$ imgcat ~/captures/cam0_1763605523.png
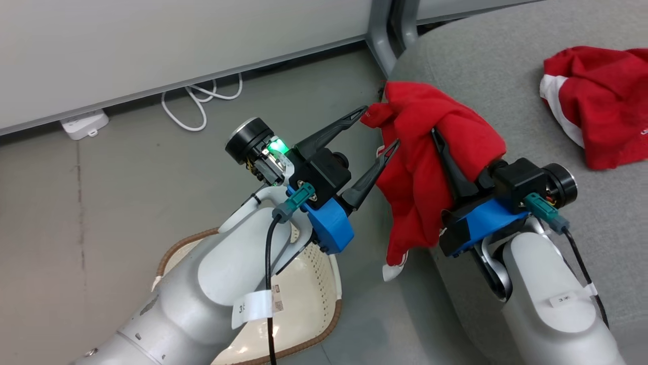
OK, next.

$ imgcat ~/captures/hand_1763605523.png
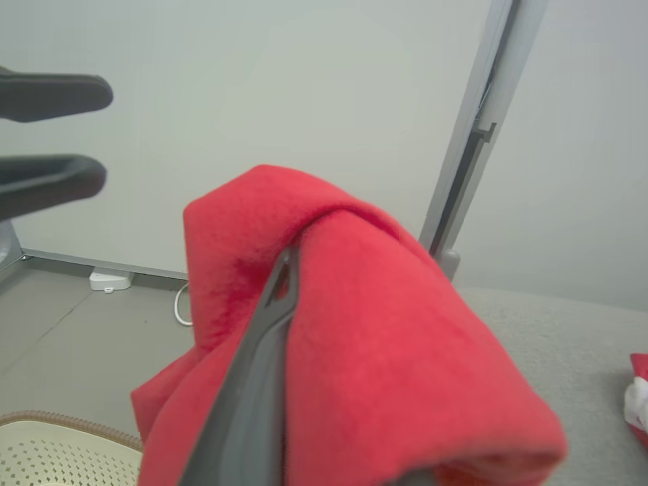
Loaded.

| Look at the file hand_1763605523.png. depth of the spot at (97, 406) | 55.6 cm |
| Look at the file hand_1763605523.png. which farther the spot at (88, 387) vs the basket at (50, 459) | the spot at (88, 387) |
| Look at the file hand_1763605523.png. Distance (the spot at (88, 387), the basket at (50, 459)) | 18.2 cm |
